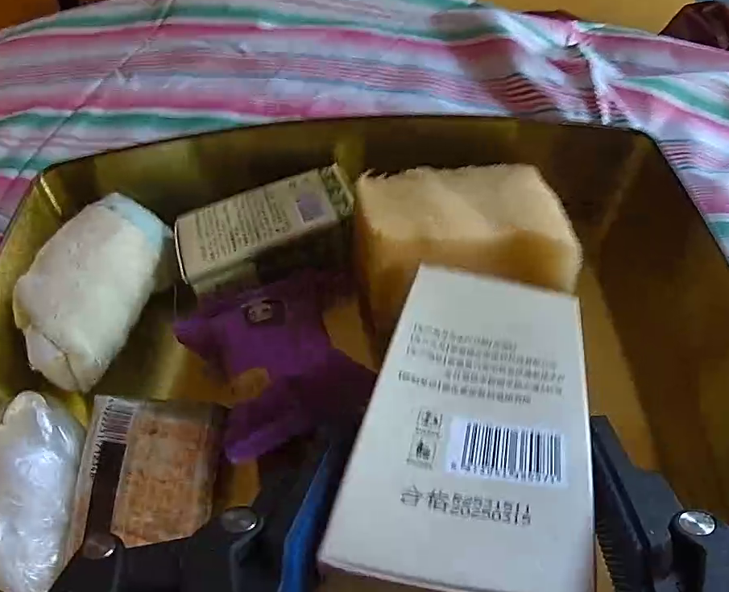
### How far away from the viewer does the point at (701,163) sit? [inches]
Its depth is about 9.8 inches.

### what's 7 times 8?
7 times 8 is 56.

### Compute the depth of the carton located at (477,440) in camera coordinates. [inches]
Somewhere near 3.7 inches.

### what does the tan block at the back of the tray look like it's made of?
Sponge or foam

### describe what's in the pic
A gripper is at a white box with printed text, over a gold-coloured tray holding a small carton, a yellowish block, a purple item and a few wrapped items, on a striped cloth.

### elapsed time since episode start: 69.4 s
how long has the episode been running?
It has been running for 69.4 s.

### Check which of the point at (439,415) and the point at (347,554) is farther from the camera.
The point at (439,415).

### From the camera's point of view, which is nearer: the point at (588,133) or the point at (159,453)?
It's the point at (159,453).

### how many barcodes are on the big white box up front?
There is one barcode on it.

